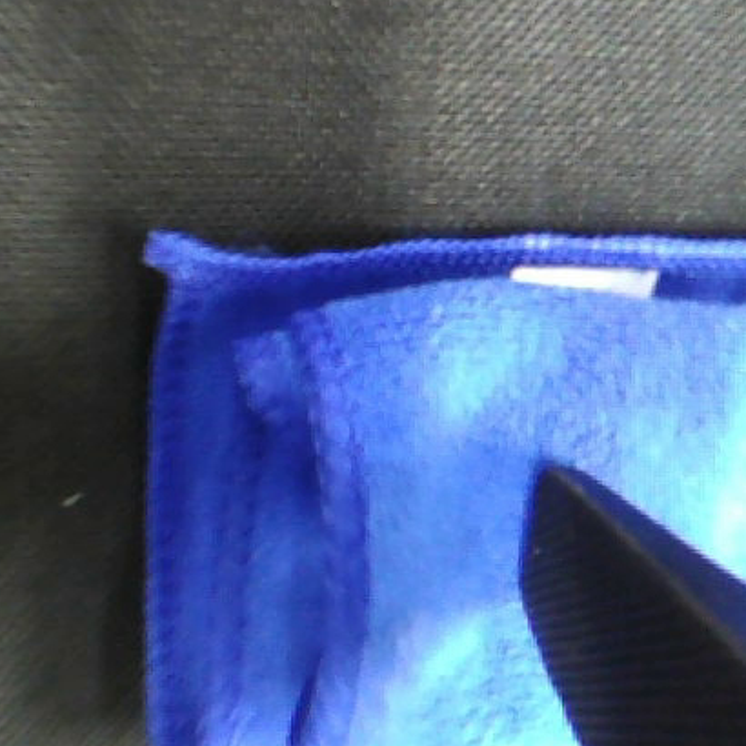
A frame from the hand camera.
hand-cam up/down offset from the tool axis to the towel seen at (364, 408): 1cm up.
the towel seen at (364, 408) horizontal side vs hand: Right.
